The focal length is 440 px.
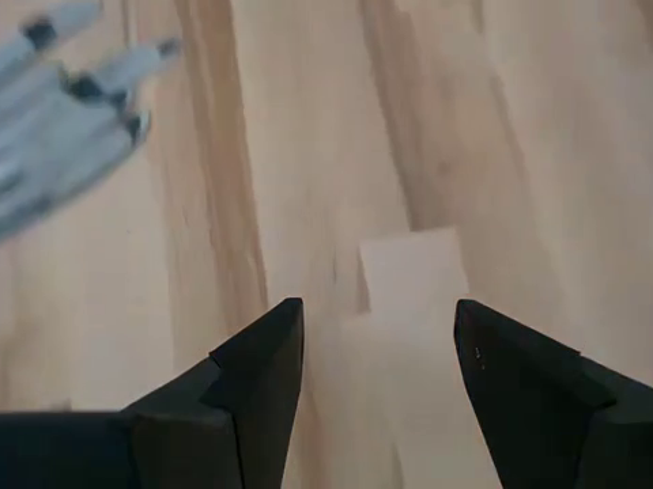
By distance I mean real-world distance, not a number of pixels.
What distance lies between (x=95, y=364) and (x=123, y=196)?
0.078 meters

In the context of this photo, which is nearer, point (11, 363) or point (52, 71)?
point (11, 363)

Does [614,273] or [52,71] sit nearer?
[614,273]

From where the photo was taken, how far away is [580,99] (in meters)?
0.209

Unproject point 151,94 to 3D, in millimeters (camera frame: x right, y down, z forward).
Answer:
(-90, -77, 230)

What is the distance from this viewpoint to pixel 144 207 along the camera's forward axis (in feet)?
0.700

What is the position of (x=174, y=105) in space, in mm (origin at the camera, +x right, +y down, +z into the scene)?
(-77, -71, 228)

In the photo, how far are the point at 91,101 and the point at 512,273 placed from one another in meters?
0.223

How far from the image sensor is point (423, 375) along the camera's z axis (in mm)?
181

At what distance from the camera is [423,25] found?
0.748 ft

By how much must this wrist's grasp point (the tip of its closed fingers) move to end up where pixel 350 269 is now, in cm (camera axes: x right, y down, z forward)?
(-0.4, -0.8, 8.7)

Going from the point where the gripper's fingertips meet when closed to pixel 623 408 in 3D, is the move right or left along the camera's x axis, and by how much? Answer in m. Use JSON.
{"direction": "right", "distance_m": 0.025}

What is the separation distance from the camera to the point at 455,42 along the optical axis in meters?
0.223

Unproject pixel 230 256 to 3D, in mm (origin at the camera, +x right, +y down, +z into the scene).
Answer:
(-43, 5, 203)

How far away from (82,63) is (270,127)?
4.37 inches

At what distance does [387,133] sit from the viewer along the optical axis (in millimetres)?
213

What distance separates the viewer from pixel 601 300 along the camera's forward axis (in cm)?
18.3

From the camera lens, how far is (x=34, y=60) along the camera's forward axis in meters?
0.242

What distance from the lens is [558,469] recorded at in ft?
0.210

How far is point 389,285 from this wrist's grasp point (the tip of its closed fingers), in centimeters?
8.5

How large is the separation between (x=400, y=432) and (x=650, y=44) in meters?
0.224

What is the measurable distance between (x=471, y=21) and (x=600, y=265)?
0.138 metres

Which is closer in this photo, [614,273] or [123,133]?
[614,273]

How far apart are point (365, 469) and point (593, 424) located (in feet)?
0.447

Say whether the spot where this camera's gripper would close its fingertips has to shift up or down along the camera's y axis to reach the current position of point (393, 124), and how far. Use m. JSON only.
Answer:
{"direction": "up", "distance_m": 0.077}
